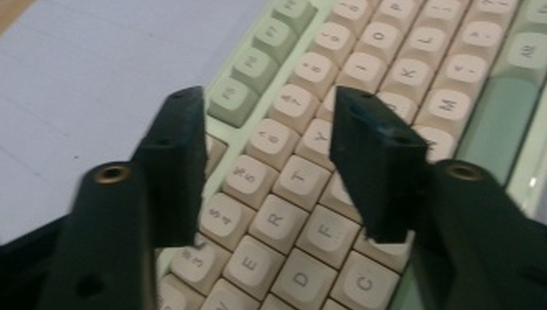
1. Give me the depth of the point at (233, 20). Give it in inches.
Approximately 9.2 in.
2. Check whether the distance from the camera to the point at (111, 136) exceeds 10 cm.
Yes.
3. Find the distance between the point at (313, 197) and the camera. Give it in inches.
About 5.5 in.
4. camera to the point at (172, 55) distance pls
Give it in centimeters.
Around 23.3 cm.
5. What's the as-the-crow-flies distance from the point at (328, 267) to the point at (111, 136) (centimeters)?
15.6 cm
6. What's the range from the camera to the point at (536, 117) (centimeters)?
That's 14.1 cm.
